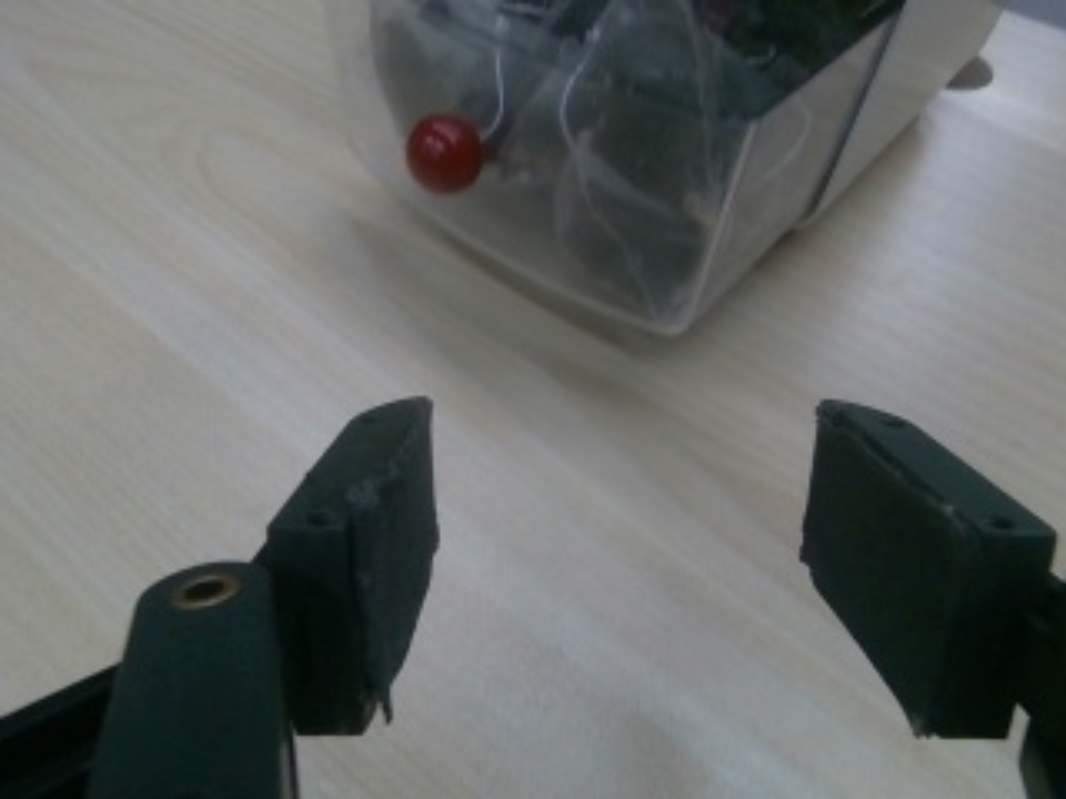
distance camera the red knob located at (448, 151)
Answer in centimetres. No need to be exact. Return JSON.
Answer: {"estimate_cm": 16}
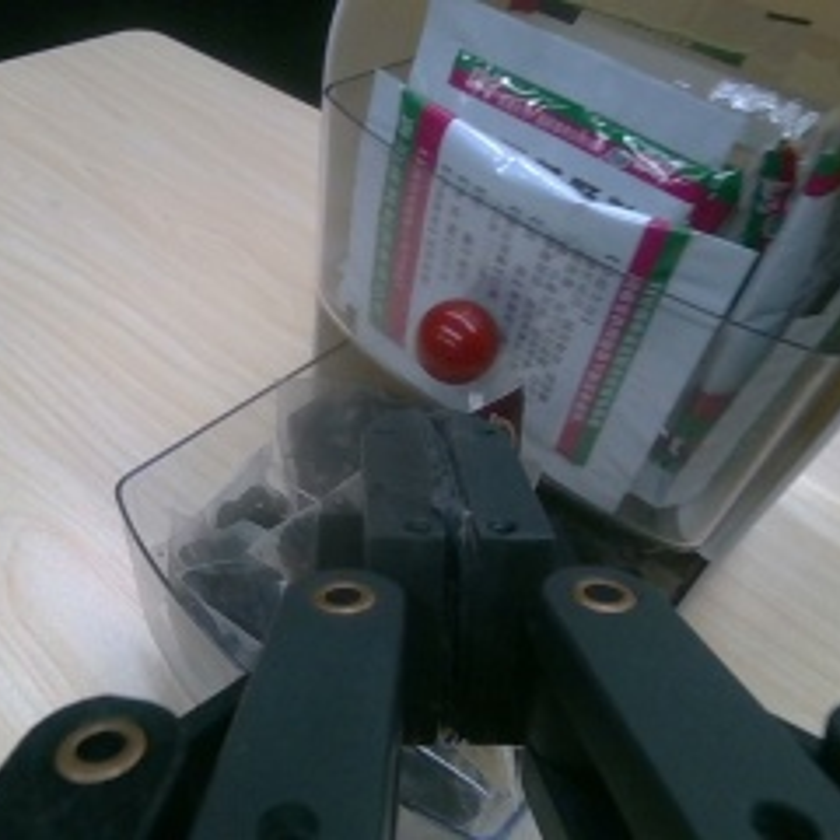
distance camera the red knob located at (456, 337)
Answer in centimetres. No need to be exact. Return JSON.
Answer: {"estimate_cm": 15}
